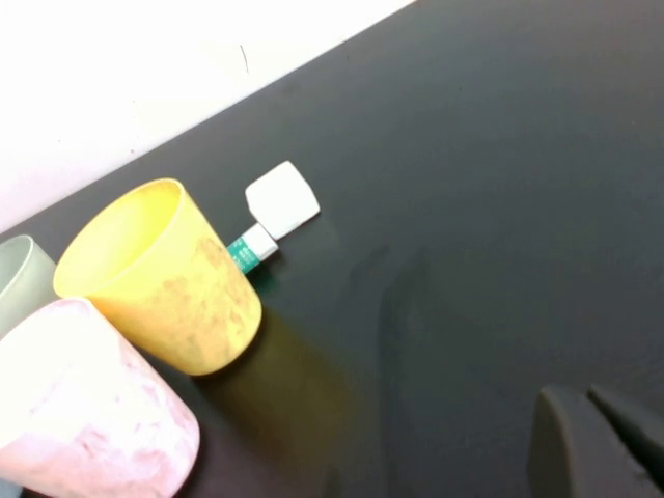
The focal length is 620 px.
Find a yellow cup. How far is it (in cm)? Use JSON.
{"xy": [166, 280], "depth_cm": 24.3}
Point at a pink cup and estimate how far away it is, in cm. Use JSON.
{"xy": [82, 405], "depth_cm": 20.6}
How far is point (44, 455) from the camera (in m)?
0.203
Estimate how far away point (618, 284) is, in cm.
21.3
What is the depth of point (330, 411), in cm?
23.8
